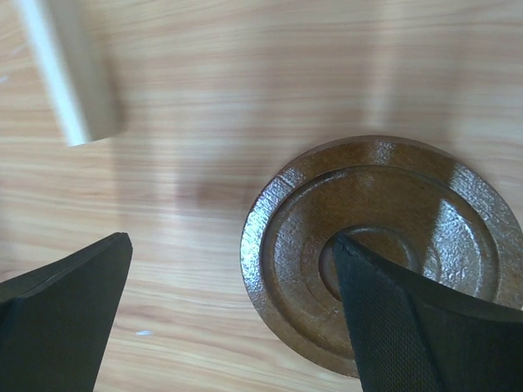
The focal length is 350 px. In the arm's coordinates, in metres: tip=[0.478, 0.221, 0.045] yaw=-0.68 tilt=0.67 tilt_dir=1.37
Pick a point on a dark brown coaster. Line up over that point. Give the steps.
Dark brown coaster: pixel (389, 188)
Spot straight below the gripper: (243, 224)
Gap right in the picture ≈ 0.061 m
Gap up in the picture ≈ 0.026 m
Picture right, in the arm's axes = (cos(yaw), sin(yaw)) = (cos(-0.68), sin(-0.68)) = (0.778, -0.629)
Picture up, in the arm's axes = (-sin(yaw), cos(yaw)) = (0.629, 0.778)
Move = gap right × picture right + gap up × picture up = 0.061 × (0.778, -0.629) + 0.026 × (0.629, 0.778) = (0.064, -0.018) m
Goal = tip + move = (0.478, 0.221) + (0.064, -0.018) = (0.542, 0.203) m
Distance to move = √(0.064² + (-0.018)²) = 0.066 m
Lined up before moving (within 0.02 m)? 0.066 ≥ 0.02, so no
